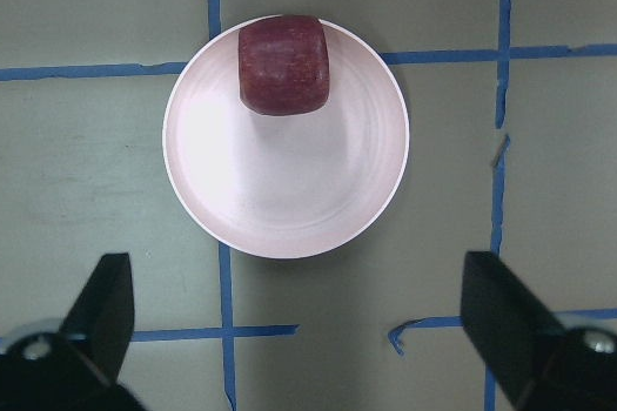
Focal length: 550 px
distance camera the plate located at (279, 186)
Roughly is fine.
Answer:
About 467 millimetres
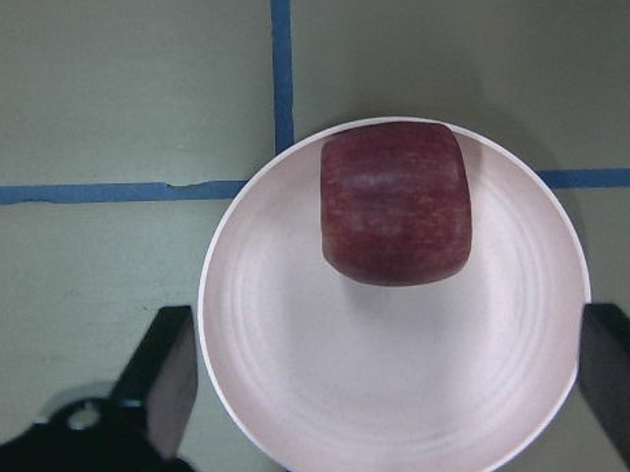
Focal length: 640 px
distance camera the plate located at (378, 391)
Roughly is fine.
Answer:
About 351 millimetres
